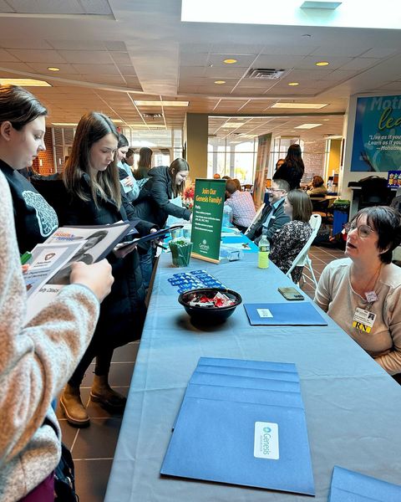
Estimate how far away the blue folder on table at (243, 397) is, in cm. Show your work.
Opposite edges: (185, 390), (302, 401)
Real span ≈ 29.1 cm
Span in the image = √((302 − 185)² + (401 − 390)²) = 118 px
Focal length ≈ 360 px
Depth = focal length × real span / span in the image = 360 × 29.1 / 118 = 88.8 cm
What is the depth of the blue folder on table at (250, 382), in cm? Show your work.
Opposite edges: (190, 378), (299, 387)
Real span ≈ 29.0 cm
Span in the image = √((299 − 190)² + (387 − 378)²) = 109 px
Depth = focal length × real span / span in the image = 360 × 29.0 / 109 = 95.8 cm
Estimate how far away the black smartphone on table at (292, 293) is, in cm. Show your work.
Opposite edges: (278, 288), (304, 299)
Real span ≈ 13.0 cm
Span in the image = √((304 − 278)² + (299 − 288)²) = 28 px
Depth = focal length × real span / span in the image = 360 × 13.0 / 28 = 167.1 cm
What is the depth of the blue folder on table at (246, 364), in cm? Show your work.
Opposite edges: (198, 361), (295, 368)
Real span ≈ 28.6 cm
Span in the image = √((295 − 198)² + (368 − 361)²) = 97 px
Depth = focal length × real span / span in the image = 360 × 28.6 / 97 = 106.1 cm
